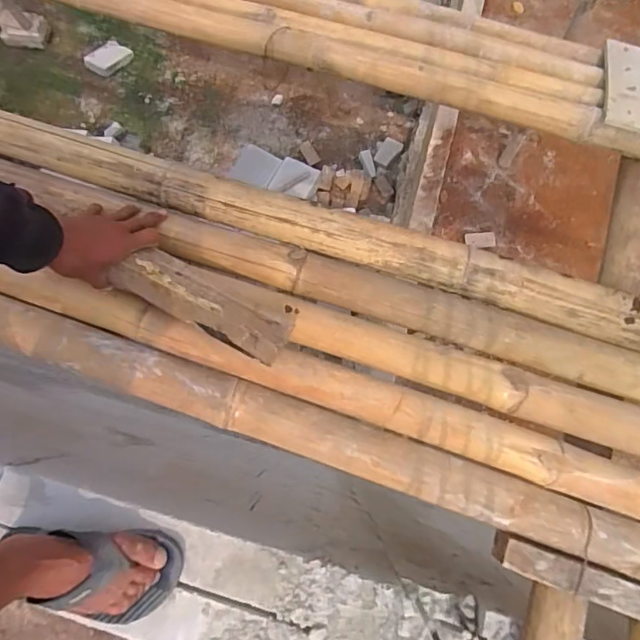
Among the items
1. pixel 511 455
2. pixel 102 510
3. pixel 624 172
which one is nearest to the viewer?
pixel 511 455

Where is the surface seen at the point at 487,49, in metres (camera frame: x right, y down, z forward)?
(0.290, -0.468, 0.816)

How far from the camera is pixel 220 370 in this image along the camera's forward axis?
673 mm

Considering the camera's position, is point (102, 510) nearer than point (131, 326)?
No

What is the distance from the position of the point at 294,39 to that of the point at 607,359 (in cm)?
68.9

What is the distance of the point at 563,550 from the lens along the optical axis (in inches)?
24.78

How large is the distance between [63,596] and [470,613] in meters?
0.548

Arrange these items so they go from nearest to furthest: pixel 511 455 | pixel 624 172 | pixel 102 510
pixel 511 455
pixel 102 510
pixel 624 172

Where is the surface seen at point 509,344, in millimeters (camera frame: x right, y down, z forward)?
(245, 28, 659)

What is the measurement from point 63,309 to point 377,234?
429 millimetres

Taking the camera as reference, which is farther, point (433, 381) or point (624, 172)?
point (624, 172)

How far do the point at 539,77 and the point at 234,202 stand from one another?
55.5 cm

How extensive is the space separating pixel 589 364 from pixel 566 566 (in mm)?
236

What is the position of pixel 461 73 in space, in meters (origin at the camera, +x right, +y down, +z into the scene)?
(0.235, -0.409, 0.788)

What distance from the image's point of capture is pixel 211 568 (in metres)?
0.765

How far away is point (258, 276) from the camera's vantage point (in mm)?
686

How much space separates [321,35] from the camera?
818 mm

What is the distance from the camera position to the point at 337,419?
0.666 m

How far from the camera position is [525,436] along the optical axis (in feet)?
2.149

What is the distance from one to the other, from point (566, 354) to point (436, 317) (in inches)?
6.76

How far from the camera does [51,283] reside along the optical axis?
68.2cm

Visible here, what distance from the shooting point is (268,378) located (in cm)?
66.5

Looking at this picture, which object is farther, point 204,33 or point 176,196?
point 204,33
